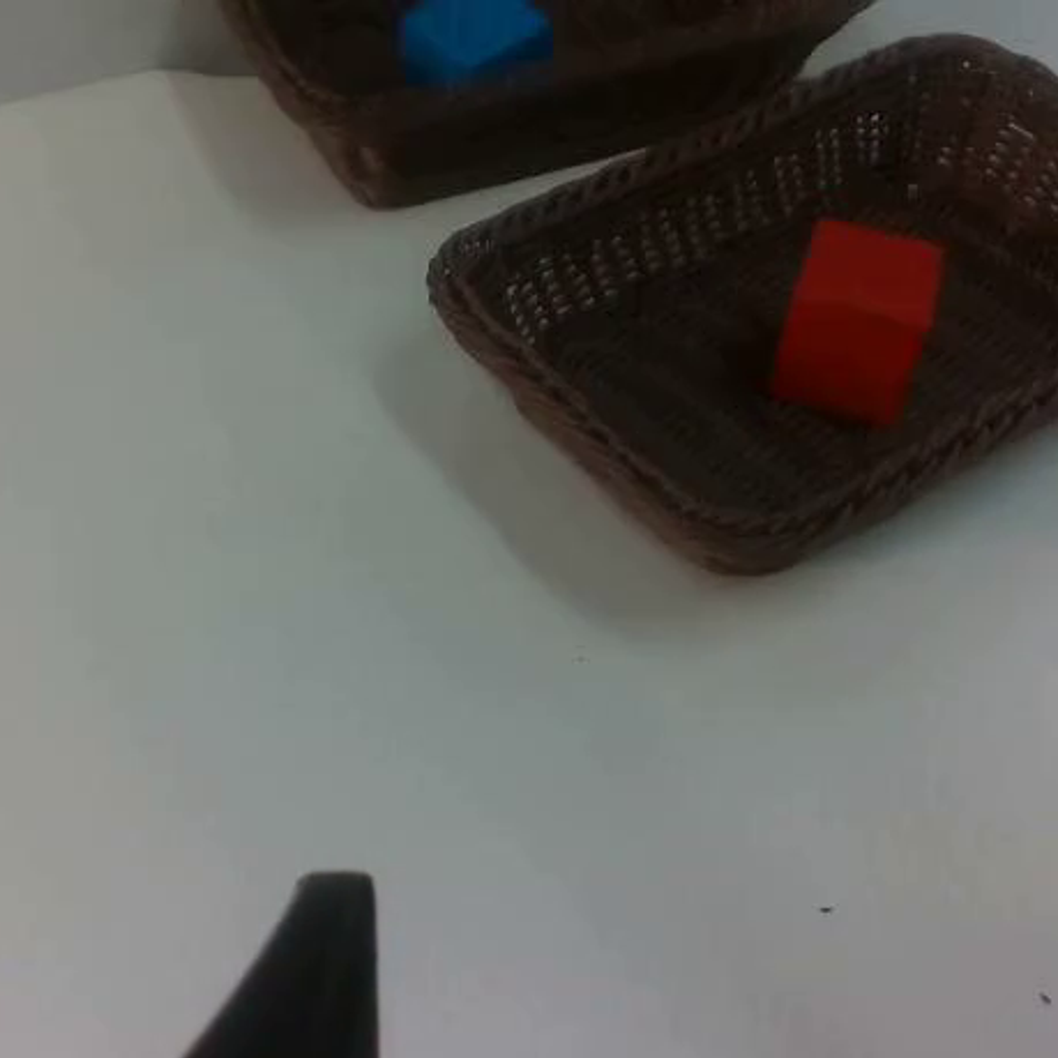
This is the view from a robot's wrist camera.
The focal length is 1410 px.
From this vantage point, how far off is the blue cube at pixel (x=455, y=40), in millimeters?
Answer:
630 mm.
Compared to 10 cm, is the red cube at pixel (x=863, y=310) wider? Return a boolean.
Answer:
False
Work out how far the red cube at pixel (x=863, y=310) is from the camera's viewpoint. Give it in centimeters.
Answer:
50.8 cm.
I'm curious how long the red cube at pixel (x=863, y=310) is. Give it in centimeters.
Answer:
6.9 cm.
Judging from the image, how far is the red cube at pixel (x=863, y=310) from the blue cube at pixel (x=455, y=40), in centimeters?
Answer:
23.6 cm.
